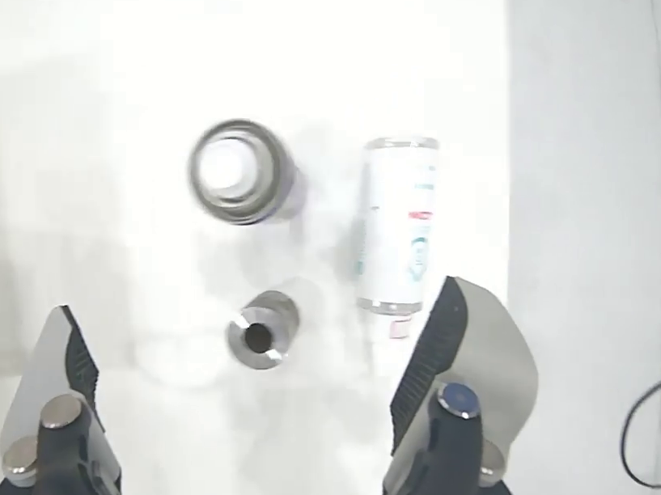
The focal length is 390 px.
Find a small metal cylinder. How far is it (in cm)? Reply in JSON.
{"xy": [263, 329], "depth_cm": 22.3}
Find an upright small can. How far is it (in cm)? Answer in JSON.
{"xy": [240, 182], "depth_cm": 14.8}
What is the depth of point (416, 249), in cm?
20.8
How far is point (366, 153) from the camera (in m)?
0.219
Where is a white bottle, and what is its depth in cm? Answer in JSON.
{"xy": [399, 226], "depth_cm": 20.6}
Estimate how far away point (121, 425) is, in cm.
30.7
